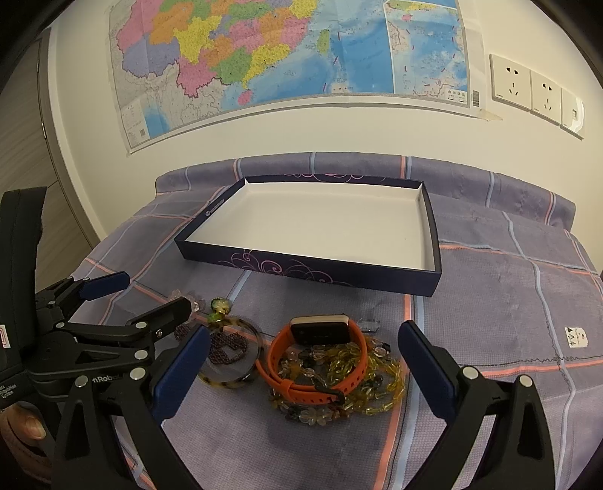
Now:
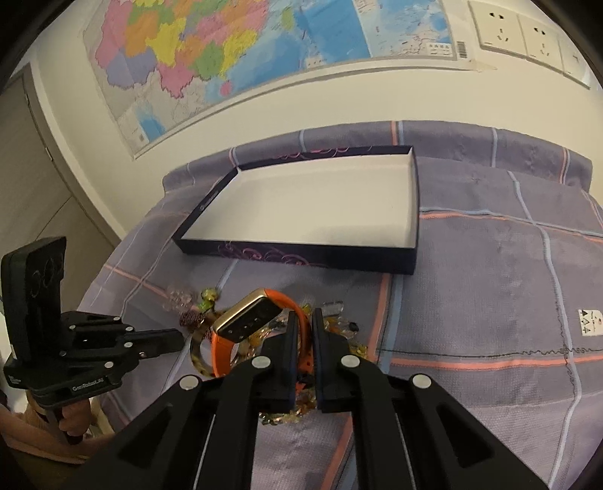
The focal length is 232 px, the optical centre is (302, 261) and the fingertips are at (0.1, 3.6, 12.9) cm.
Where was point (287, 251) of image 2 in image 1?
[314, 267]
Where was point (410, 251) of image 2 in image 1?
[435, 275]
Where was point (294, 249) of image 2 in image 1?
[322, 265]
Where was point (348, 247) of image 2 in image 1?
[378, 266]
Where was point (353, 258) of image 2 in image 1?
[381, 278]
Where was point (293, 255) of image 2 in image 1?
[320, 271]
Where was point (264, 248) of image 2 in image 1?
[289, 261]
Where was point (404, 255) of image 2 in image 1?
[429, 278]
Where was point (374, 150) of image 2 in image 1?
[386, 182]
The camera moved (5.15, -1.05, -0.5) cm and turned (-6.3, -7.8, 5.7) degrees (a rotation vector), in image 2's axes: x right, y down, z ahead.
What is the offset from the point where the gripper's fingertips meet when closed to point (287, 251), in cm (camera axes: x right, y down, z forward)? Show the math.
Match in image 1: (314, 267)
Lens distortion: small
Without the rotation = (314, 267) rotated by (6.3, 7.8, -5.7) degrees = (345, 238)
Parallax in x = 345 - 287 = 58 px
Pixels from centre = 345 - 302 = 43 px
Depth = (focal length * move right - pixels from centre * move ahead) / parallax = (232 * 5.15 - 43 * (-0.5)) / 58 = (1194.8 - (-21.5)) / 58 = 1216.3 / 58 = 21.0 cm
Right of the camera = (x - centre x) * depth / focal length = (287 - 302) * 21.0 / 232 = -1.4 cm
Down from the camera = (y - centre y) * depth / focal length = (251 - 261) * 21.0 / 232 = -0.9 cm
Offset = (right, down, depth) - fingertips = (-1.4, -0.9, 21.0) - (0.1, 3.6, 12.9) = (-1.5, -4.5, 8.1) cm
Between the fingers? no
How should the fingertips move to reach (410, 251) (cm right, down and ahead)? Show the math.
Match in image 1: (435, 275)
Lens distortion: too large to triangulate
Depth ≈ 15.4 cm
Right of the camera ≈ 7.8 cm
Down from the camera ≈ -0.7 cm
Offset = (right, down, depth) - fingertips = (7.8, -0.7, 15.4) - (0.1, 3.6, 12.9) = (7.7, -4.3, 2.5) cm
Between the fingers? no
